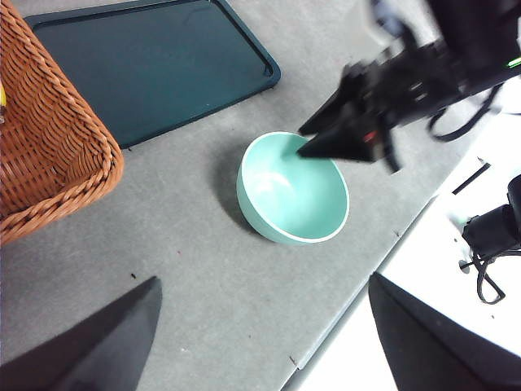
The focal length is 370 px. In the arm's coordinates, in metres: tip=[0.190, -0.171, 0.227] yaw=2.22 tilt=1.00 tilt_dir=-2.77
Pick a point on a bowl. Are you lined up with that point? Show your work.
Bowl: pixel (293, 191)
Spot straight below the gripper: (162, 374)
Error right in the image ≈ 0.116 m
Error up in the image ≈ 0.192 m
Image right, in the arm's axes = (cos(yaw), sin(yaw)) = (cos(2.22), sin(2.22)) = (-0.605, 0.797)
Image up, in the arm's axes = (-sin(yaw), cos(yaw)) = (-0.797, -0.605)
Move = error right × image right + error up × image up = 0.116 × (-0.605, 0.797) + 0.192 × (-0.797, -0.605) = (-0.223, -0.024) m
New position = tip + move = (0.190, -0.171) + (-0.223, -0.024) = (-0.033, -0.195) m
Length of the move = √((-0.223)² + (-0.024)²) = 0.224 m
Lined up (within 0.02 m)? 0.224 ≥ 0.02, so no
